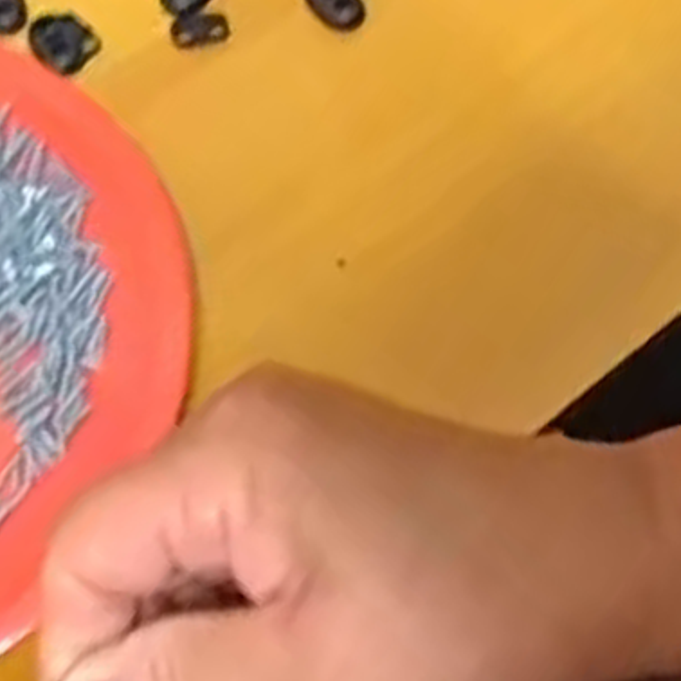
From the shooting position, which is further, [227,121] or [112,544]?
[227,121]

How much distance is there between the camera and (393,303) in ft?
1.320

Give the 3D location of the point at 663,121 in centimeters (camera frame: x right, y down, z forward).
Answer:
(9.9, -6.7, 42.4)

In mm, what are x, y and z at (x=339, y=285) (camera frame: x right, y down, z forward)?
(0, -16, 403)

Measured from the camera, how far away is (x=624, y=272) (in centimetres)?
40.4

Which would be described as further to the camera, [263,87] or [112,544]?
[263,87]

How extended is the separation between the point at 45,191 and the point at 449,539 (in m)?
0.194

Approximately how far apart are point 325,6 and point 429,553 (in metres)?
0.229

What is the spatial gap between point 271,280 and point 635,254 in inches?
4.16

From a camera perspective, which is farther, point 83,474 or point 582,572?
point 83,474

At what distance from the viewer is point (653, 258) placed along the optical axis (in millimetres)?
406

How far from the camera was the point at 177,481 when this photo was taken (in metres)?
0.261

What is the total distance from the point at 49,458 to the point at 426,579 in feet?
0.519

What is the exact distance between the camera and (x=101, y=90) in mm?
428

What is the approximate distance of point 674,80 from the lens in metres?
0.428

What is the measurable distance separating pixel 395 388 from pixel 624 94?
0.386 feet

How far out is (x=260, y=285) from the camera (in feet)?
1.324

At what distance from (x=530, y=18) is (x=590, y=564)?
0.750ft

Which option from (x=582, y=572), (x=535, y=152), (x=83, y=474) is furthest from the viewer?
(x=535, y=152)

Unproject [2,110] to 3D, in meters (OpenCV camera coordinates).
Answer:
(-0.096, -0.066, 0.406)

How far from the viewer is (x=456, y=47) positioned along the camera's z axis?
1.413 ft

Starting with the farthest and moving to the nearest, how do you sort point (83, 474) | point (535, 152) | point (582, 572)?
point (535, 152) > point (83, 474) > point (582, 572)

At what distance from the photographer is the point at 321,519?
0.830 feet
